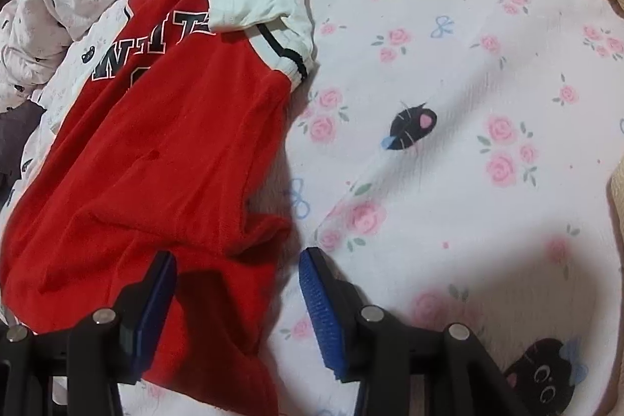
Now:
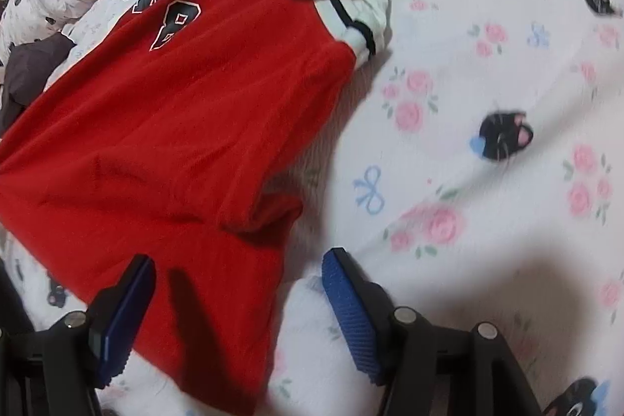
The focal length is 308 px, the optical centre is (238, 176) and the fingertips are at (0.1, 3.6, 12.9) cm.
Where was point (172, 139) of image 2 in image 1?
[154, 186]
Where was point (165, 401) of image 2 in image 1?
out of view
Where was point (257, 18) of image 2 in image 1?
[204, 62]
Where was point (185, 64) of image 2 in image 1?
[151, 116]
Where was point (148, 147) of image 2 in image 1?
[134, 198]
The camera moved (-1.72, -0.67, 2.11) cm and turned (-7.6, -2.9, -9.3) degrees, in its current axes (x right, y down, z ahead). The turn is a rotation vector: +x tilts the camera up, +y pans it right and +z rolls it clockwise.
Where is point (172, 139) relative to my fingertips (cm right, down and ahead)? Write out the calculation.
Match in image 1: (154, 186)
Lens distortion: too large to triangulate
Estimated depth ≈ 15.2 cm
Right of the camera = (x − centre x) × depth ÷ focal length = (172 − 238) × 15.2 ÷ 308 = -3.3 cm
Down from the camera = (y − centre y) × depth ÷ focal length = (139 − 176) × 15.2 ÷ 308 = -1.8 cm
From the fingertips = (right, down, depth) − fingertips = (-3.3, -1.8, 15.2) − (0.1, 3.6, 12.9) = (-3.4, -5.4, 2.3) cm
Would closing now pinch that exact spot? no
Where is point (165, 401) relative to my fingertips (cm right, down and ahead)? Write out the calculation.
Match in image 1: out of view, so can't triangulate
Estimated depth ≈ 11.5 cm
Right of the camera ≈ -3.5 cm
Down from the camera ≈ 10.8 cm
From the fingertips = (right, down, depth) − fingertips = (-3.5, 10.8, 11.5) − (0.1, 3.6, 12.9) = (-3.6, 7.2, -1.4) cm
Would closing now pinch that exact spot? no
